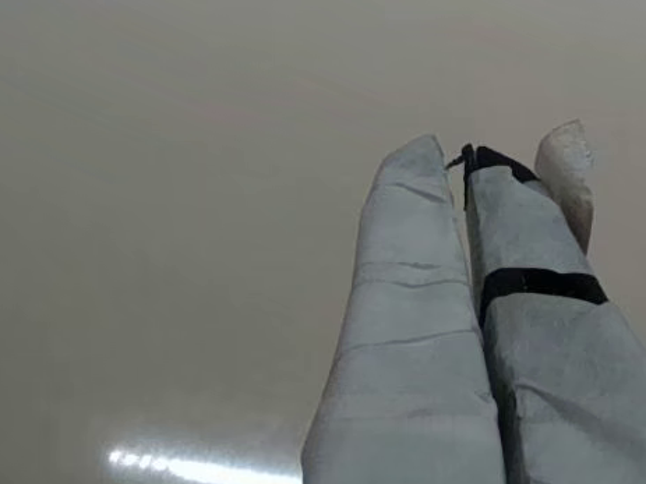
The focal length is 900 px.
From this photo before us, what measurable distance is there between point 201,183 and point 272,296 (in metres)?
0.05

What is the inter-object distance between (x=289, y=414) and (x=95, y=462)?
0.05 metres

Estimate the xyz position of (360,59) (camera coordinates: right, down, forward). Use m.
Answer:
(0.014, -0.063, 0.308)

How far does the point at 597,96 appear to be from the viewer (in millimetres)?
297

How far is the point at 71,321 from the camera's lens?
26.3 cm

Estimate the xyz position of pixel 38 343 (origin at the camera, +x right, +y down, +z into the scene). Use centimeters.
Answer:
(-7.9, 2.8, 26.0)

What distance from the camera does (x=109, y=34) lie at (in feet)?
1.03

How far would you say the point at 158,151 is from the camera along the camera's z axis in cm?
29.1

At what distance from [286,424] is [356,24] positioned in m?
0.15

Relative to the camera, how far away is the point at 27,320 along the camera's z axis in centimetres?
26.4

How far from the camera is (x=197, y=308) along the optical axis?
0.26 meters

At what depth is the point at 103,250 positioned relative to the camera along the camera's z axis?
0.898 ft

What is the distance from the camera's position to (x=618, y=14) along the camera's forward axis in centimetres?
31.7

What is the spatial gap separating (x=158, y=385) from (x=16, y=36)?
5.52 inches

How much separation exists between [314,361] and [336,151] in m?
0.07

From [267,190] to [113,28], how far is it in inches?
3.45

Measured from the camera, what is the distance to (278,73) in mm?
305

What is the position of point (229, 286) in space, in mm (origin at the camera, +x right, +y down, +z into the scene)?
(-27, 13, 267)
